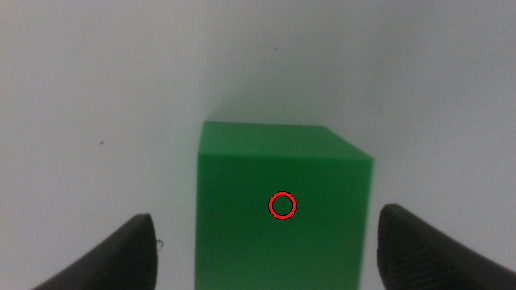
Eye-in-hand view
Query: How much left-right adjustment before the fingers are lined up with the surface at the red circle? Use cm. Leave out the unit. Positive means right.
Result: 0.2
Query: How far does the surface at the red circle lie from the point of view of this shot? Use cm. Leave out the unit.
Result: 10.3
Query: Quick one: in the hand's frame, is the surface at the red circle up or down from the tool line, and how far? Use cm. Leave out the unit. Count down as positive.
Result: -1.7
